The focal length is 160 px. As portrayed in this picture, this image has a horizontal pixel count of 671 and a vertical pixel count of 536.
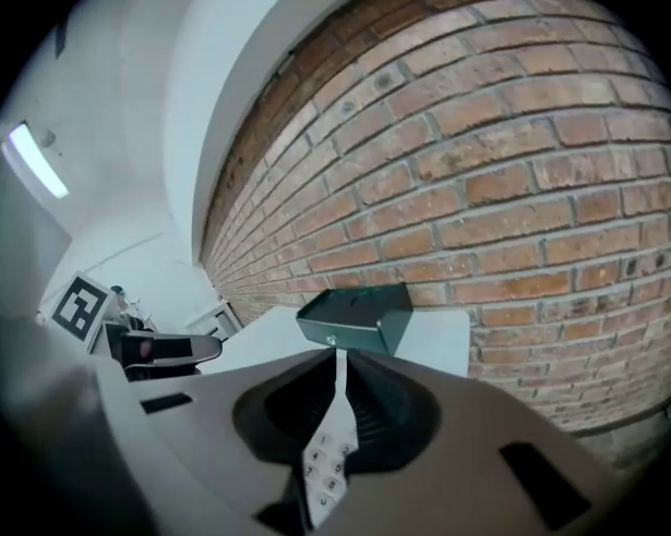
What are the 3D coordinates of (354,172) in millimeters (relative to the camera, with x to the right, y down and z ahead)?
(37, -194, 307)

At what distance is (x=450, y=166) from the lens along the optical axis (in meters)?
0.203

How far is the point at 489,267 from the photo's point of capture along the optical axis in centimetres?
22.1

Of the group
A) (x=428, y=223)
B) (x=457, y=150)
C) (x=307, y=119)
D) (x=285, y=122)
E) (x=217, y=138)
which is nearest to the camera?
(x=457, y=150)

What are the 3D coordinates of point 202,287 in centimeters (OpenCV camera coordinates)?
(-192.2, 26.9, 201.4)

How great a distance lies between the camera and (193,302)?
6.198ft

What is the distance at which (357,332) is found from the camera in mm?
274

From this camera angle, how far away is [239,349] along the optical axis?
0.519 meters

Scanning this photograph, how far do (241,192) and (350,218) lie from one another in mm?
536

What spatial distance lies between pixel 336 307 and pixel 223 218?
90.7cm

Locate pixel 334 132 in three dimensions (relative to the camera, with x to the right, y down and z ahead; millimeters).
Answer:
(-4, -285, 290)

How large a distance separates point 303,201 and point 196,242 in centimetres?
161.5

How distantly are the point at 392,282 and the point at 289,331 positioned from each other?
364 mm

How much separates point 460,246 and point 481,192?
0.317ft

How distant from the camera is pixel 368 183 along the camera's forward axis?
0.985 feet

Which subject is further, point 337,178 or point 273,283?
point 273,283

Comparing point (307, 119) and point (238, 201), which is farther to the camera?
point (238, 201)

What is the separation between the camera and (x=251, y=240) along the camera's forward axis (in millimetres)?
713

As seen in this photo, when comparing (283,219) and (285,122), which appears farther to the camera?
(283,219)

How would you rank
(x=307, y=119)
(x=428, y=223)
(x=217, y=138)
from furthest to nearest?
(x=217, y=138) > (x=307, y=119) > (x=428, y=223)

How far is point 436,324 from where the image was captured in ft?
0.915

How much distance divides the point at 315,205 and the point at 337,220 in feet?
0.248

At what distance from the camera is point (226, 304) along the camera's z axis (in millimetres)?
1800
